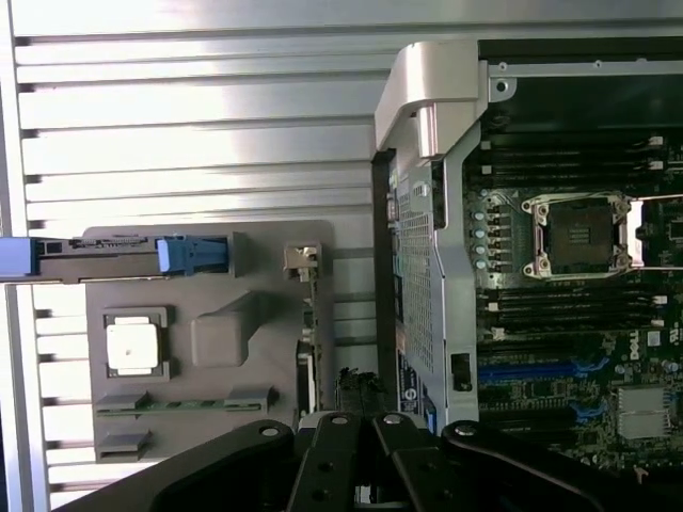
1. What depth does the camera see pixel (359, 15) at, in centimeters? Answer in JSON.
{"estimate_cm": 36.9}
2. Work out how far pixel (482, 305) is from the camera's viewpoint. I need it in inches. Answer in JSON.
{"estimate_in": 14.1}
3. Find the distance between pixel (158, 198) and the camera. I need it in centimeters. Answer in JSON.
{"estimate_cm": 37.3}
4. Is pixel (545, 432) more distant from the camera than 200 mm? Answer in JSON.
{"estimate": true}
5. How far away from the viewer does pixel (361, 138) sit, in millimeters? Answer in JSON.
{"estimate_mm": 375}
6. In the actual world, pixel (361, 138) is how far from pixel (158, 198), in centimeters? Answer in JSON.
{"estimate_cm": 18.9}
